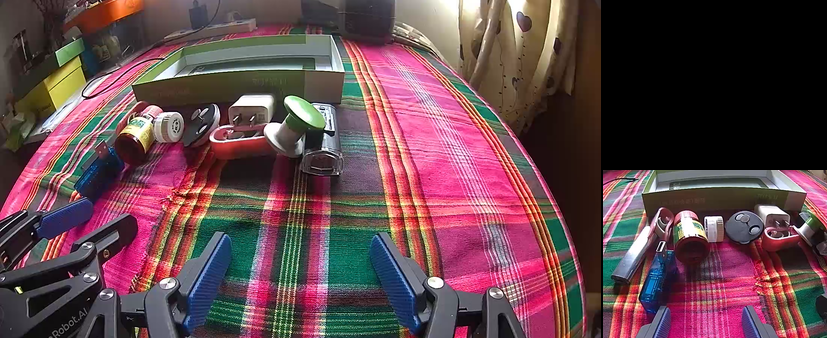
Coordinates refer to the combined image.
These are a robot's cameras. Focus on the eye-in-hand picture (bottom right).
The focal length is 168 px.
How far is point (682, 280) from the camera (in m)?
0.149
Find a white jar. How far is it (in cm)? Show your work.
Location: (714, 229)
Opposite edges: (713, 216), (715, 242)
Size in pixels = √((715 - 713)² + (242 - 216)²) = 26 px
Physical size ≈ 2.7 cm
Depth = focal length × physical size / size in pixels = 168 × 2.7 / 26 = 17.4 cm
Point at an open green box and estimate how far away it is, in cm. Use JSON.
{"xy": [722, 196], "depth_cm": 20.6}
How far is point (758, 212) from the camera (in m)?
0.193
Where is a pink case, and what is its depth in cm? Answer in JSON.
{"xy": [779, 241], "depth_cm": 16.2}
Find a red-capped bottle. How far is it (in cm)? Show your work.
Location: (691, 237)
Opposite edges: (673, 238), (706, 236)
Size in pixels = √((706 - 673)² + (238 - 236)²) = 33 px
Physical size ≈ 2.9 cm
Depth = focal length × physical size / size in pixels = 168 × 2.9 / 33 = 14.8 cm
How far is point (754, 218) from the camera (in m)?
0.173
